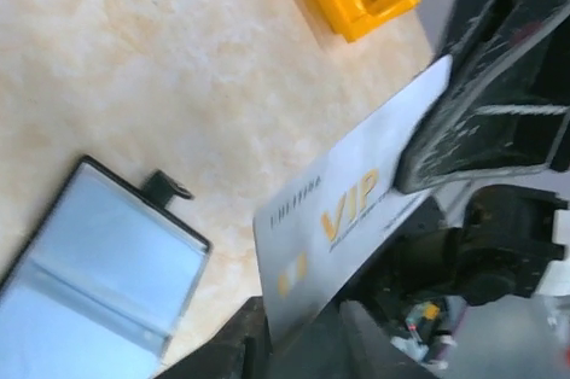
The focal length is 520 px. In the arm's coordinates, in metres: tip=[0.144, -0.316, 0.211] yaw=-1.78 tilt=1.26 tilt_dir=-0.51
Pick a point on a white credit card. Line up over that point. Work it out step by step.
White credit card: pixel (336, 210)
Spot straight below the gripper: (62, 350)
Gap right in the image ≈ -0.009 m (as if seen from straight overhead; perspective puts the point's pixel right of the landing spot)
Gap up in the image ≈ 0.024 m
Image right, in the arm's axes = (cos(yaw), sin(yaw)) = (cos(-1.78), sin(-1.78)) = (-0.208, -0.978)
Image up, in the arm's axes = (-sin(yaw), cos(yaw)) = (0.978, -0.208)
Move = gap right · image right + gap up · image up = -0.009 · (-0.208, -0.978) + 0.024 · (0.978, -0.208) = (0.025, 0.004) m
Goal = tip + move = (0.144, -0.316) + (0.025, 0.004) = (0.169, -0.312) m
Distance to move = √(0.025² + 0.004²) = 0.025 m
Lined up already (within 0.02 m)? 0.025 ≥ 0.02, so no
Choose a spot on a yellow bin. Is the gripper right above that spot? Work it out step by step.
Yellow bin: pixel (358, 11)
Spot straight below the gripper: (62, 350)
Gap right in the image ≈ 0.201 m
Gap up in the image ≈ 0.309 m
Image right, in the arm's axes = (cos(yaw), sin(yaw)) = (cos(-1.78), sin(-1.78)) = (-0.208, -0.978)
Image up, in the arm's axes = (-sin(yaw), cos(yaw)) = (0.978, -0.208)
Move = gap right · image right + gap up · image up = 0.201 · (-0.208, -0.978) + 0.309 · (0.978, -0.208) = (0.260, -0.261) m
Goal = tip + move = (0.144, -0.316) + (0.260, -0.261) = (0.404, -0.577) m
Distance to move = √(0.260² + (-0.261)²) = 0.368 m
Lined up (within 0.02 m)? 0.368 ≥ 0.02, so no
